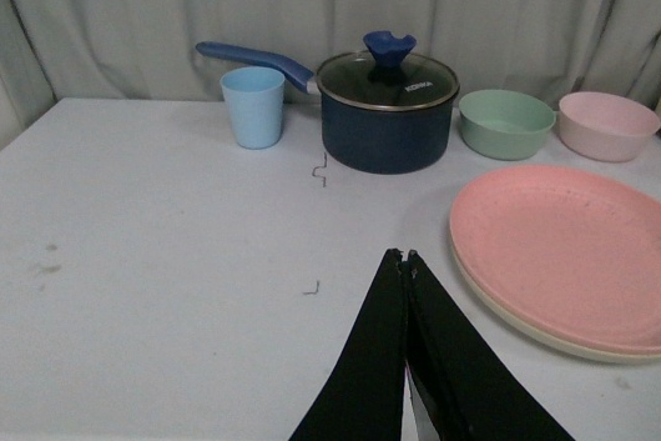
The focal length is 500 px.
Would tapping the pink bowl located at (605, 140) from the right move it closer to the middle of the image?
yes
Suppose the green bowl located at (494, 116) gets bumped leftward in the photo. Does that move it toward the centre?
yes
